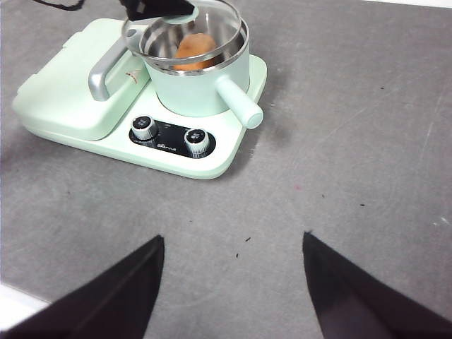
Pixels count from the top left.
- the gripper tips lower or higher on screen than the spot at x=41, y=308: higher
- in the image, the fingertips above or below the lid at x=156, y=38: below
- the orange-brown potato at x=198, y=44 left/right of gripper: left
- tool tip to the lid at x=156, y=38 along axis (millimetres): 415
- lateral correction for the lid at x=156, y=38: left
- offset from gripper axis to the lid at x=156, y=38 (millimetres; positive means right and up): (-113, 80)
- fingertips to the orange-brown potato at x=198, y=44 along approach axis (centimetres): 38.3
